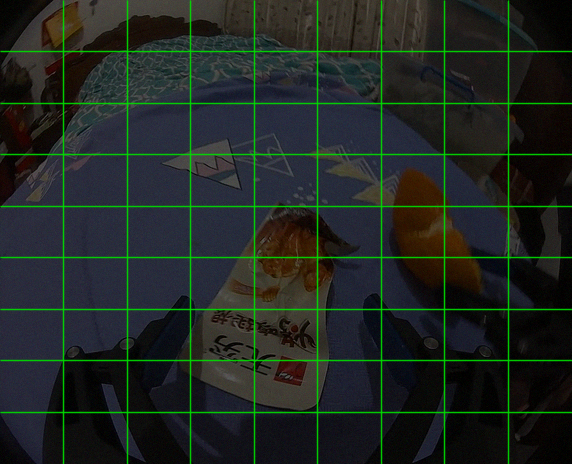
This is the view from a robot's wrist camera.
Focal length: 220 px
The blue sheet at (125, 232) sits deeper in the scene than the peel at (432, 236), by 0.037m.
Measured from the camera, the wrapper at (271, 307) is 0.128m away.
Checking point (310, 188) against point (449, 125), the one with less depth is point (310, 188).
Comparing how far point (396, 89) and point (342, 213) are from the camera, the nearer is point (342, 213).
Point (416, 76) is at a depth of 0.373m.
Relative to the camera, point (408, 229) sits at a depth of 0.136m.
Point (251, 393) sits 0.097m from the camera.
